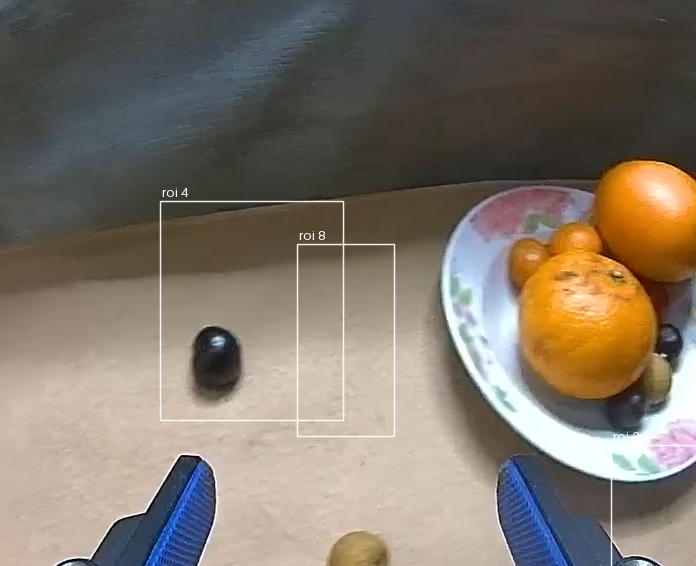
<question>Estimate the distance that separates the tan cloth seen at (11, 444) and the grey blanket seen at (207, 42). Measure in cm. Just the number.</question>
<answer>20.0</answer>
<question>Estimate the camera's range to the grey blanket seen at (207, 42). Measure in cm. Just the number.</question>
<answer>20.6</answer>
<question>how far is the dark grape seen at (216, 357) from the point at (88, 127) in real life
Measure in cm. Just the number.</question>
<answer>11.8</answer>
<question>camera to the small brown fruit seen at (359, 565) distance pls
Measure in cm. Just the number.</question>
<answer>19.0</answer>
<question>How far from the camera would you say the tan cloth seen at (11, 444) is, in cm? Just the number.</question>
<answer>21.5</answer>
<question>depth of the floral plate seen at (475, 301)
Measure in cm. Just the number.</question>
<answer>27.0</answer>
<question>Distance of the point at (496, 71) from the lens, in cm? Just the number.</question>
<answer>25.2</answer>
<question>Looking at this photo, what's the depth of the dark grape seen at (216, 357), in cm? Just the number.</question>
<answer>23.6</answer>
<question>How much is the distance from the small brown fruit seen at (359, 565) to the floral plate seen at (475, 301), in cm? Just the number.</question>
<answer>14.0</answer>
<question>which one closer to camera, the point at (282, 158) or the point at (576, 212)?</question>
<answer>point at (282, 158)</answer>
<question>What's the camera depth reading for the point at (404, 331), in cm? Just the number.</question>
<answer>27.7</answer>
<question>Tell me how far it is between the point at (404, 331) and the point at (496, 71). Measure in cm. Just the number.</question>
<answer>13.9</answer>
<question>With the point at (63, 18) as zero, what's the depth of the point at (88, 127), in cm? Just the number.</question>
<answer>3.8</answer>
